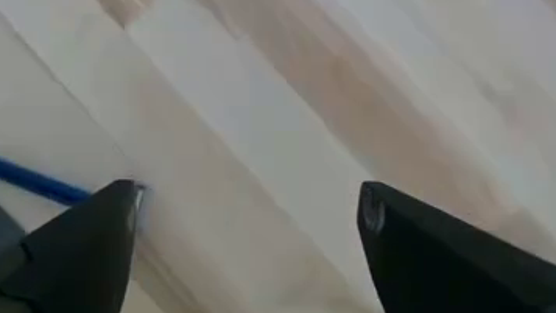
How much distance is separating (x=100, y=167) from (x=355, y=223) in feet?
0.442

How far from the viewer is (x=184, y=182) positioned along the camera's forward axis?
261 mm

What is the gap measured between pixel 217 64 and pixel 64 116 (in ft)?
0.285

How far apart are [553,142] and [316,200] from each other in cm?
11.1

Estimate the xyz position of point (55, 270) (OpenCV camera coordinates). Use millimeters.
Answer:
(-29, 15, 64)

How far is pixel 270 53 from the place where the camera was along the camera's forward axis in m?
0.249

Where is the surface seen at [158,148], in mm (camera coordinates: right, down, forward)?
(-63, -4, 258)

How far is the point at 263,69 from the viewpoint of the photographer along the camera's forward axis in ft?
0.820

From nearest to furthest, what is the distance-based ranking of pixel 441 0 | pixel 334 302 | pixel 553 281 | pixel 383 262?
1. pixel 553 281
2. pixel 383 262
3. pixel 441 0
4. pixel 334 302

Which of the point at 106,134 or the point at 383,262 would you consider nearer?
the point at 383,262

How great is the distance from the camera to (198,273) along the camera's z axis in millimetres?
269

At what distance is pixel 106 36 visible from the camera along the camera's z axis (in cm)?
24.8

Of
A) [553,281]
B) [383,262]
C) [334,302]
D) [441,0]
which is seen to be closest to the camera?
[553,281]

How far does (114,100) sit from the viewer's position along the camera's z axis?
10.00 inches

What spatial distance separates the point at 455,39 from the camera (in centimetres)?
24.7

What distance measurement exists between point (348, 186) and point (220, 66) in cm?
8.7

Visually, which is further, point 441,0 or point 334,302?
point 334,302

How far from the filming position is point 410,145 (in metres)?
0.255

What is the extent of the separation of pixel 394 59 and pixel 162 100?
11.6 cm

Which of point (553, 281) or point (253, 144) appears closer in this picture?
point (553, 281)

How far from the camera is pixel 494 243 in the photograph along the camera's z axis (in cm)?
8.2

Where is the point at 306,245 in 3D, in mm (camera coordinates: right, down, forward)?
(13, 44, 265)

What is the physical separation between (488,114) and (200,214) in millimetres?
147
